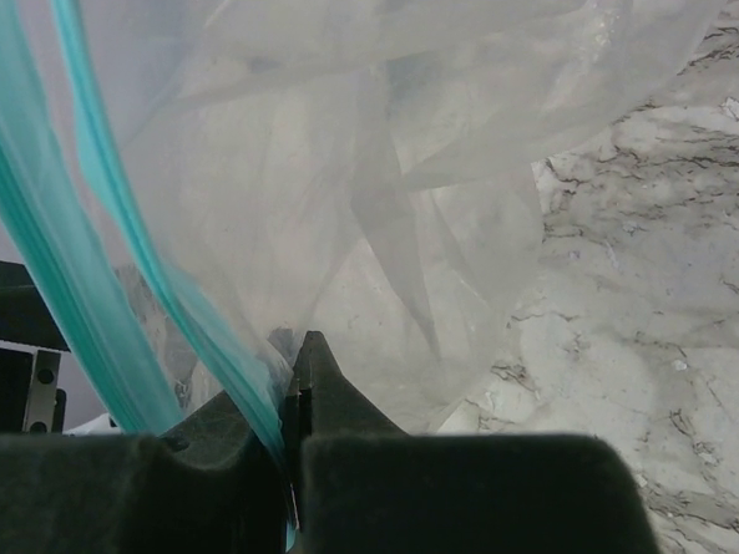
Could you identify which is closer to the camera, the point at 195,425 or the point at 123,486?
the point at 123,486

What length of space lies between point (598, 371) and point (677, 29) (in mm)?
178

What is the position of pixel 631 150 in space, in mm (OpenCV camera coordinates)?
(135, -66, 291)

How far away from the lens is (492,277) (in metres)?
0.35

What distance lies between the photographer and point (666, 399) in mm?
288

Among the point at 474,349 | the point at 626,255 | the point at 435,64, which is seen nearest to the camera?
the point at 626,255

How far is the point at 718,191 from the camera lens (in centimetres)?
26.5

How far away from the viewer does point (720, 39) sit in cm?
26.0

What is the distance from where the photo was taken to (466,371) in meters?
0.37

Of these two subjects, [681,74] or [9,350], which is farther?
[681,74]

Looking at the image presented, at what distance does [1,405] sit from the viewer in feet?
0.60

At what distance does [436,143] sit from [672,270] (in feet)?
0.47

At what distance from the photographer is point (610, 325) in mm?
306

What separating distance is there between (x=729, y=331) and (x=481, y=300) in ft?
0.43

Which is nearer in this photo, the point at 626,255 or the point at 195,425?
the point at 195,425

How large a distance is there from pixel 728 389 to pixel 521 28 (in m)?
0.21

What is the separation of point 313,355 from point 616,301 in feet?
0.76

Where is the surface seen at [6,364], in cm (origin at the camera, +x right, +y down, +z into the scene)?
(-13.4, 3.2, 18.7)

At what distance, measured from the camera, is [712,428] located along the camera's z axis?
0.27m

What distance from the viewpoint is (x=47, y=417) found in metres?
0.19

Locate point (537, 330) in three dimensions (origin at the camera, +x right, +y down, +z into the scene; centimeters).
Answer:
(10.1, 3.2, 33.7)

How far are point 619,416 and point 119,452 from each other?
318 millimetres

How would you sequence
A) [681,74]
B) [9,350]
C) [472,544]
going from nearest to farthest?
1. [472,544]
2. [9,350]
3. [681,74]
